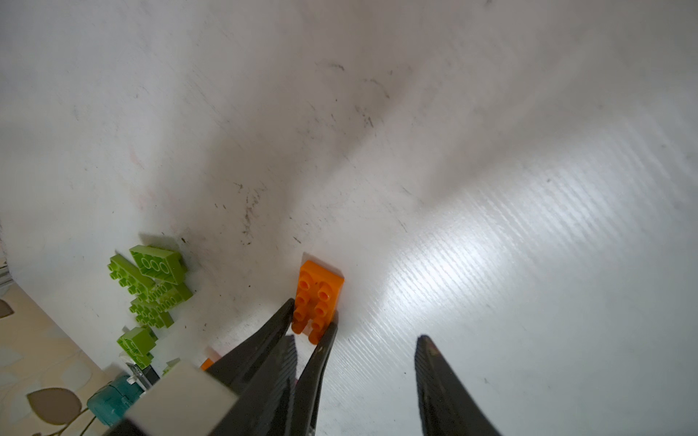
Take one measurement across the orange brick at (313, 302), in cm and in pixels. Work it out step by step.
Actual span ≈ 3.2 cm
Opposite edges: (296, 297), (335, 309)
Span in pixels = √((335 − 296)² + (309 − 297)²) = 41 px
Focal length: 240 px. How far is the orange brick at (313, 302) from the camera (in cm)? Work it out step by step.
Distance = focal length × actual span ÷ span in pixels = 240 × 3.2 ÷ 41 = 18.7 cm
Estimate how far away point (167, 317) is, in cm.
30.2
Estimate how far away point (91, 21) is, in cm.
17.3
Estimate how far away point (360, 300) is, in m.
0.18
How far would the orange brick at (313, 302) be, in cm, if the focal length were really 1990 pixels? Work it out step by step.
Distance = focal length × actual span ÷ span in pixels = 1990 × 3.2 ÷ 41 = 155.3 cm
